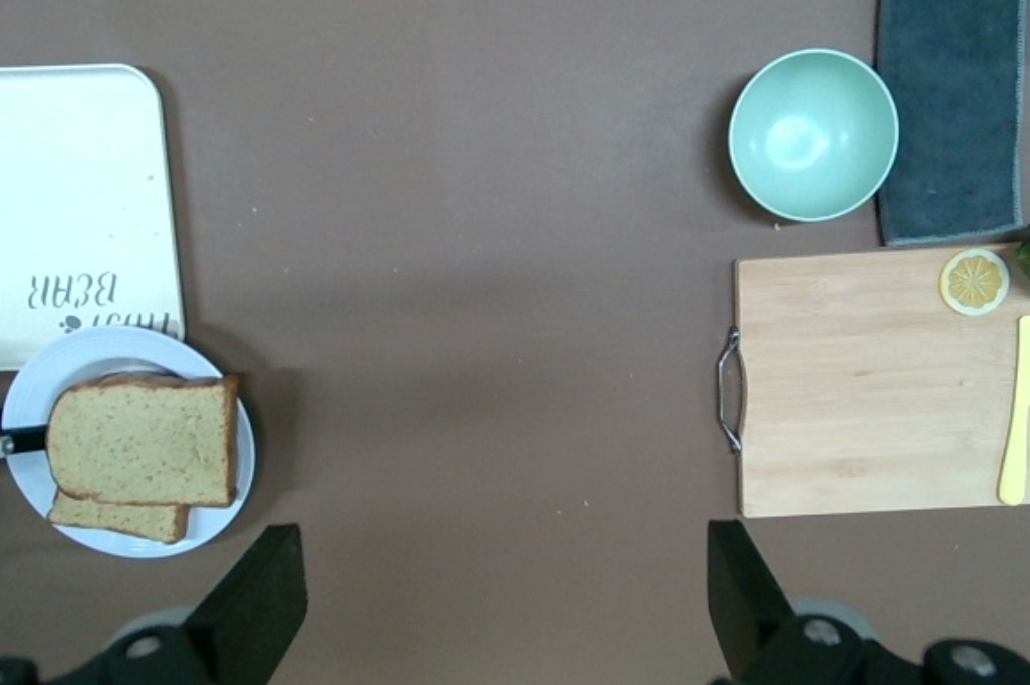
Please work out how wide the lemon slice is. Measure in centimetres. Answer: about 5.8 cm
